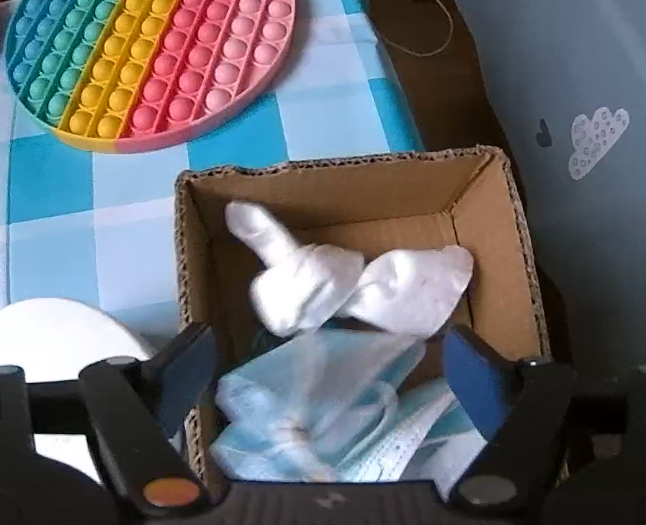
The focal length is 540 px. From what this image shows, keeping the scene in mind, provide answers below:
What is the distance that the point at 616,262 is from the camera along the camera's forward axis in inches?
23.00

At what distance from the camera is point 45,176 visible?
0.913ft

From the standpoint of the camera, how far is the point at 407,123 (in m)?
0.31

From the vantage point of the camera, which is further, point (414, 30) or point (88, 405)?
point (414, 30)

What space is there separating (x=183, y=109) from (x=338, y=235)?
0.12 m

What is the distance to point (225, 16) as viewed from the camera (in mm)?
309

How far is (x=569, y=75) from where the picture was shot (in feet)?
2.00

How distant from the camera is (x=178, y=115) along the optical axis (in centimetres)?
28.7

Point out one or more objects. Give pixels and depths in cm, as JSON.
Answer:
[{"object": "rainbow pop mat", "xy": [152, 27], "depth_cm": 30.2}, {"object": "cardboard box", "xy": [488, 183], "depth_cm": 23.0}, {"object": "white cloth", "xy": [343, 282], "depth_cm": 21.9}]

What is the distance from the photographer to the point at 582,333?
66.4cm

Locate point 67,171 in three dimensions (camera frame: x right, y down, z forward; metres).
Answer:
(-0.148, -0.050, 0.281)

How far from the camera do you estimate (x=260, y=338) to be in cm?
24.5

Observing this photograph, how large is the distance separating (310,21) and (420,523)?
0.33 metres

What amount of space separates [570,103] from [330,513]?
2.241 ft

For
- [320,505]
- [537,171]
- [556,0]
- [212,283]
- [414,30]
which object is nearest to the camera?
[320,505]

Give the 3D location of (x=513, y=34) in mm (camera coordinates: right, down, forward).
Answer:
(284, -333, 709)

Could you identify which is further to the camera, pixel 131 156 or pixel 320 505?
pixel 131 156

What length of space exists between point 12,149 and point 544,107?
65.3 centimetres
